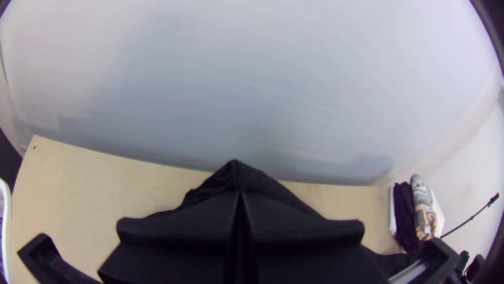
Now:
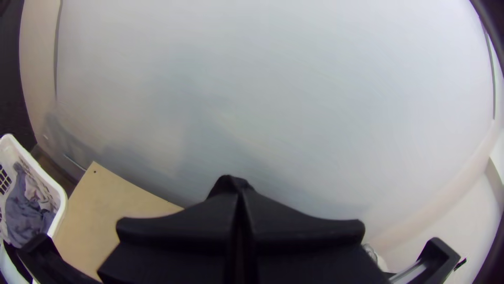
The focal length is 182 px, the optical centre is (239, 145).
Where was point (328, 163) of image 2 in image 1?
[365, 46]
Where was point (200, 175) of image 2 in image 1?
[174, 107]
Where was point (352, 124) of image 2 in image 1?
out of view
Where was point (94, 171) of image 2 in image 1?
[34, 147]
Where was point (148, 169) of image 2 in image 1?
[107, 125]
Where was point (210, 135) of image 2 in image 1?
[166, 27]
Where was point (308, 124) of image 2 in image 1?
out of view
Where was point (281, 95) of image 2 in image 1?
out of view
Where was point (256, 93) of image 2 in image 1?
out of view
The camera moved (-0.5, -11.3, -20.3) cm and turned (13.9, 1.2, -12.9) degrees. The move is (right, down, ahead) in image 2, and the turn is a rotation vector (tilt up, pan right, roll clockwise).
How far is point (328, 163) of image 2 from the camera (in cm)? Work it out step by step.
Same point in image 1: (365, 46)
Lens distortion: too large to triangulate
Depth by eye ≈ 46.6 cm
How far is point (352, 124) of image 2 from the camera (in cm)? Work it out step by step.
Same point in image 1: out of view, so can't triangulate
Depth by eye ≈ 37.7 cm
